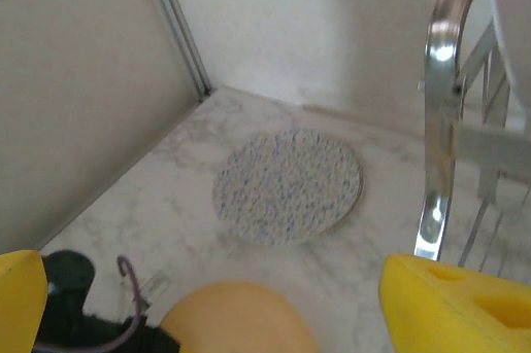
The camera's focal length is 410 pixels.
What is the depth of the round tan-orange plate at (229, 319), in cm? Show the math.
True size ≈ 19.4 cm
Edges: (162, 320), (303, 320)
Apparent size = 303 − 162 = 141 px
Distance = focal length × true size ÷ apparent size = 410 × 19.4 ÷ 141 = 56.4 cm
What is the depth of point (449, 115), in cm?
24.4
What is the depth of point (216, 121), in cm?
92.3
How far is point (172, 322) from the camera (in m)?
0.560
